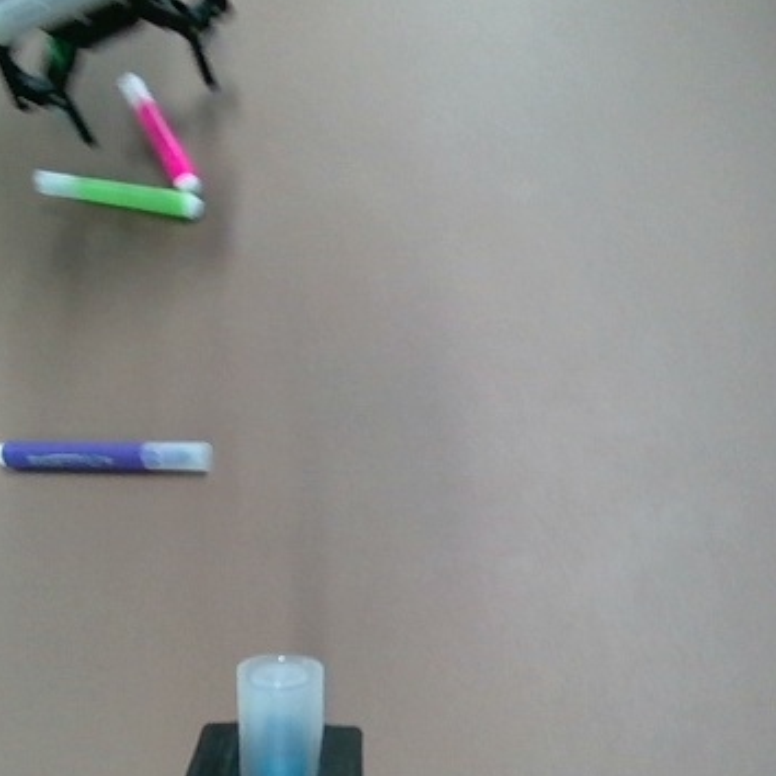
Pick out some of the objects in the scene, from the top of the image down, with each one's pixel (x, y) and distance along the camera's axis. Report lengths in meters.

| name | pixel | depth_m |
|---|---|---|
| pink marker | [183, 176] | 0.558 |
| green marker | [180, 204] | 0.546 |

